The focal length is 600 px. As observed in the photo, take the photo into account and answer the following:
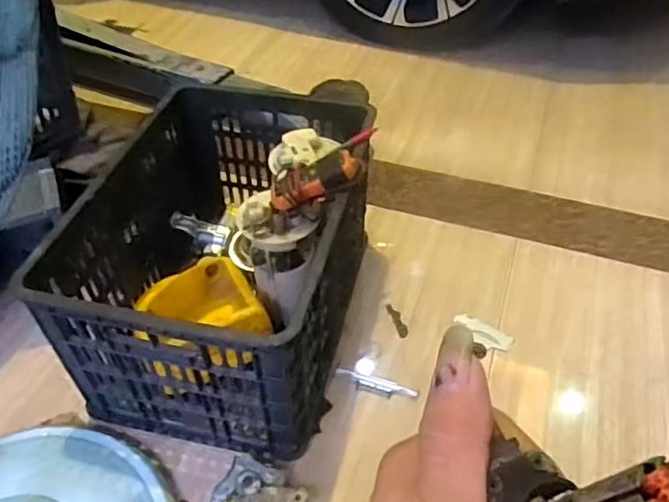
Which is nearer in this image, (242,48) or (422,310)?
(422,310)

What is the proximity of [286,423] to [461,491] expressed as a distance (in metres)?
0.585

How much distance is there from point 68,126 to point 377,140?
0.626 meters

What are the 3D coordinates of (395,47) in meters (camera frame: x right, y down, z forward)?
(0.165, -0.545, 1.606)

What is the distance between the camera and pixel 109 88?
1.439 metres

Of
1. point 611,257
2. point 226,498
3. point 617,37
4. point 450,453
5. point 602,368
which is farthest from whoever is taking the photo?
point 617,37

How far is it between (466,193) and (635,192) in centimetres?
33.4

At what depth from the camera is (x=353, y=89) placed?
3.977 ft

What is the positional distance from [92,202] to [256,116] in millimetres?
326

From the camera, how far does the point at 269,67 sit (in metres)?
1.507

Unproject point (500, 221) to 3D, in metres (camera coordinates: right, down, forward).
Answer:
(0.314, -0.055, 1.131)

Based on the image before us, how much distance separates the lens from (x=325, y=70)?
1538 mm

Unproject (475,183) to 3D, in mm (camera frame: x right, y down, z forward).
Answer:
(290, -138, 1226)

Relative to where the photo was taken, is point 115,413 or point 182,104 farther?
point 182,104

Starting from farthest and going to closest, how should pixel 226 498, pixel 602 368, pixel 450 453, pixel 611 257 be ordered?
pixel 611 257 > pixel 602 368 > pixel 226 498 > pixel 450 453

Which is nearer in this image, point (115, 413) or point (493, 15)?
point (115, 413)

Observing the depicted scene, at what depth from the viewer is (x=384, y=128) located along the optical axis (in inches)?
53.01

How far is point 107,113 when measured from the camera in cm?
146.7

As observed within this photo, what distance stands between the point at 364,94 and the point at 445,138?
0.247m

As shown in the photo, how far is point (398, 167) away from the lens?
4.193ft

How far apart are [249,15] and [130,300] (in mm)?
1131

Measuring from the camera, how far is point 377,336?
3.127 feet

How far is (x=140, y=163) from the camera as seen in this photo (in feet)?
2.887
